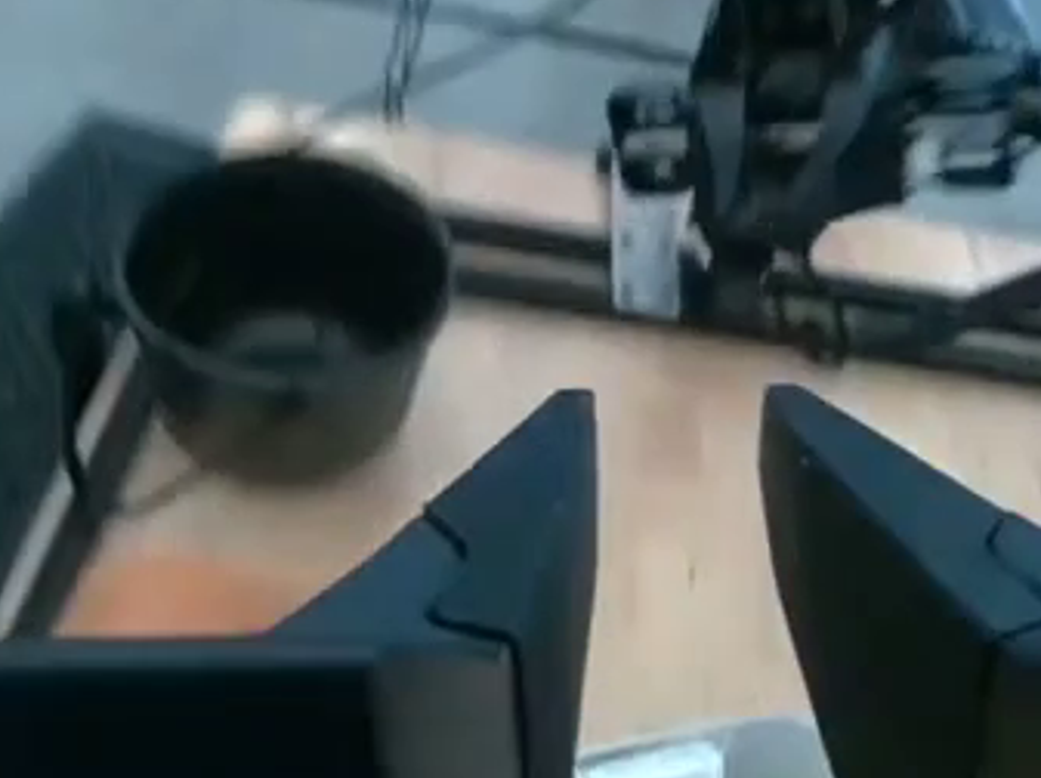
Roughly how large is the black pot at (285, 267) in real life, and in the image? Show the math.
Actual size: about 18.3 cm
Edge pixels: (216, 463), (330, 163)
Size in the image = sqrt((330 - 216)^2 + (463 - 163)^2) = 321 px
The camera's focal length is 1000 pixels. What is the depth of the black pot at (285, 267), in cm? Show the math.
Depth = focal length * actual size / size in the image = 1000 * 18.3 / 321 = 57.0 cm
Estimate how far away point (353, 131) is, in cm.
81.1
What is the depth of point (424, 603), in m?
0.061
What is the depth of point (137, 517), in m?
0.545
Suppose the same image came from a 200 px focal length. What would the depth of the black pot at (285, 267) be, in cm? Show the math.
Depth = focal length * actual size / size in the image = 200 * 18.3 / 321 = 11.4 cm
